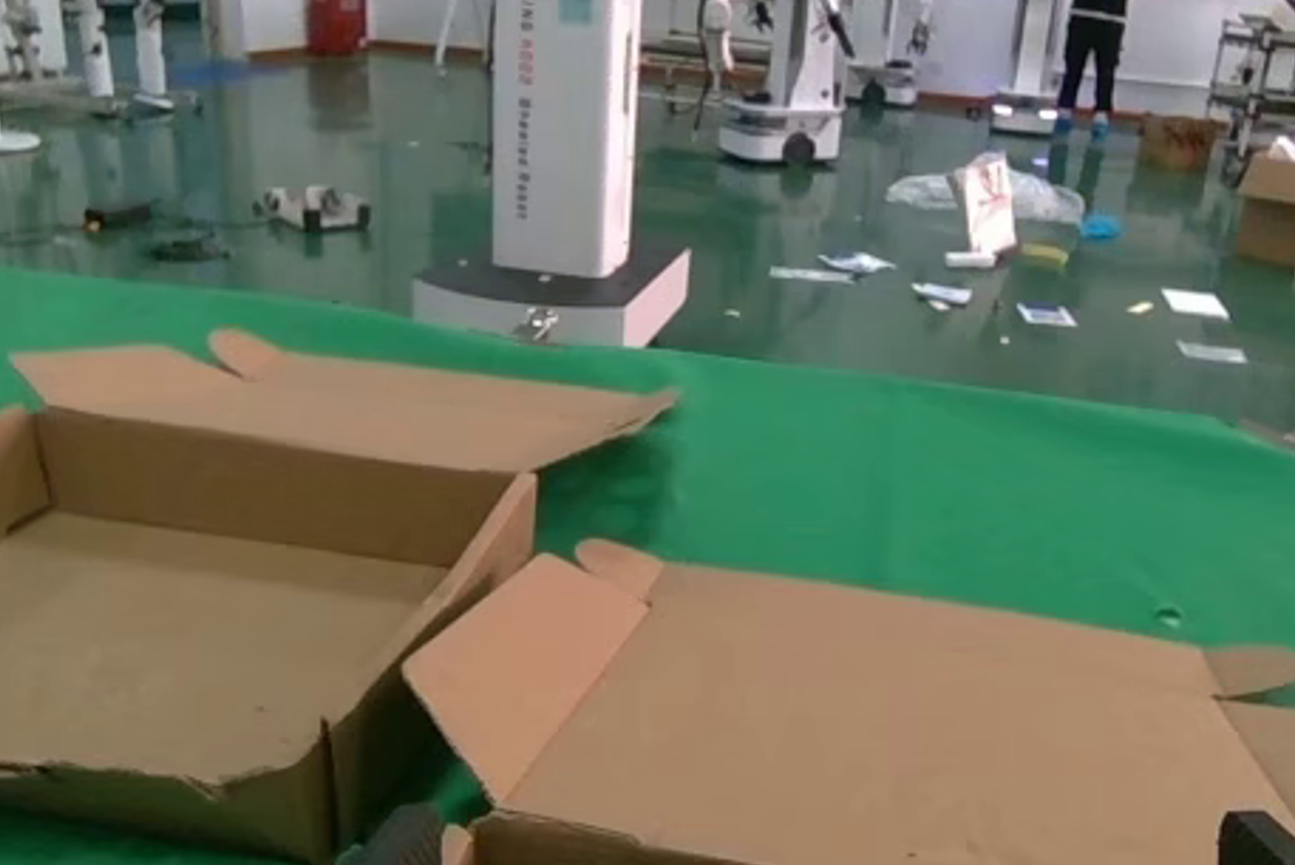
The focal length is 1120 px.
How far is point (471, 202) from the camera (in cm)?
436.3
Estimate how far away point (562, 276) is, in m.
2.615
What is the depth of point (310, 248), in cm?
361.4
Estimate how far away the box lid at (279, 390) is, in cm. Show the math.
Actual size ≈ 30.0 cm
Edge pixels: (24, 354), (613, 438)
Apparent size = √((613 − 24)² + (438 − 354)²) = 595 px
Distance = focal length × actual size / apparent size = 1120 × 30.0 / 595 = 56.5 cm
